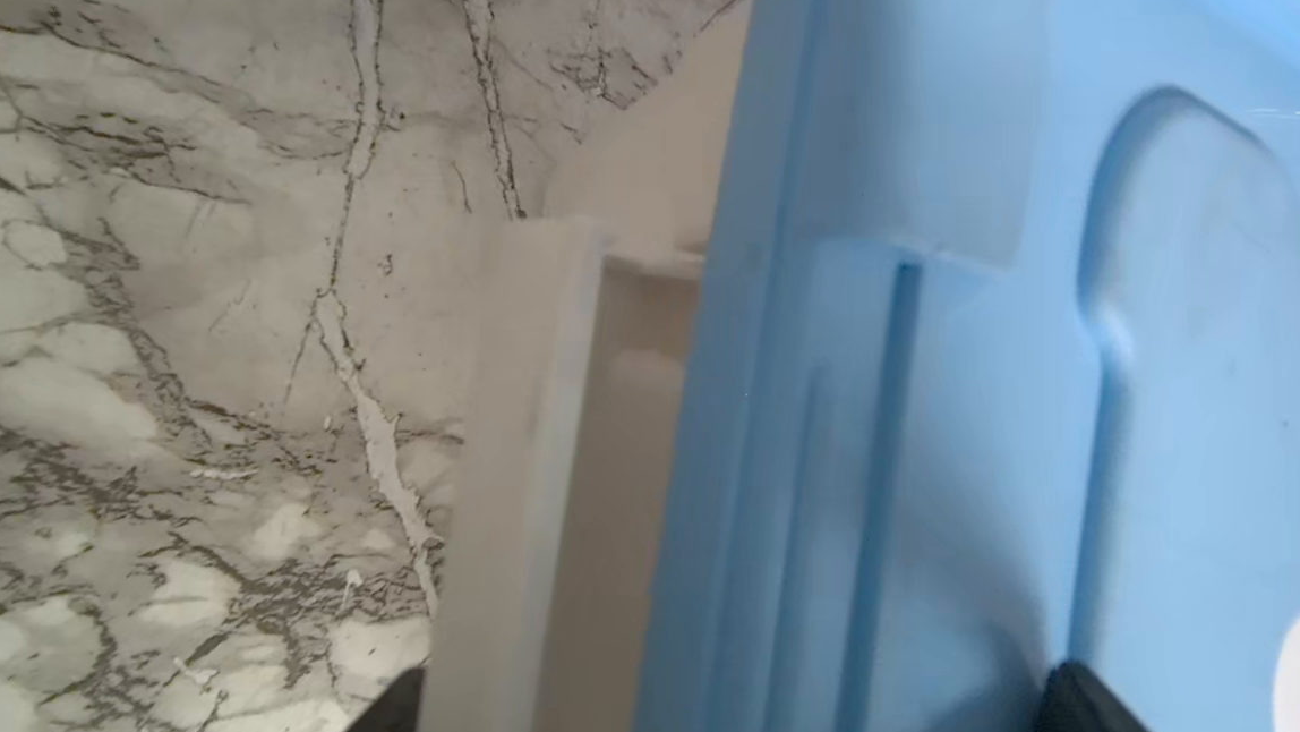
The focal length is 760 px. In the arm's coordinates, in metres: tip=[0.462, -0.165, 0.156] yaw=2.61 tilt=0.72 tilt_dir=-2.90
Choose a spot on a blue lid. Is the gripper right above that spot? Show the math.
Blue lid: at (1166, 318)
Spot straight below the gripper: (729, 716)
Error right in the image ~ 0.056 m
Error up in the image ~ 0.045 m
Image right, in the arm's axes = (cos(yaw), sin(yaw)) = (cos(2.61), sin(2.61)) = (-0.862, 0.507)
Image up, in the arm's axes = (-sin(yaw), cos(yaw)) = (-0.507, -0.862)
Move = error right * image right + error up * image up = 0.056 * (-0.862, 0.507) + 0.045 * (-0.507, -0.862) = (-0.071, -0.010) m
Target = tip + move = (0.462, -0.165) + (-0.071, -0.010) = (0.391, -0.175) m
Distance to move = sqrt((-0.071)**2 + (-0.010)**2) = 0.072 m
Lined up (within 0.02 m)? 0.072 >= 0.02, so no
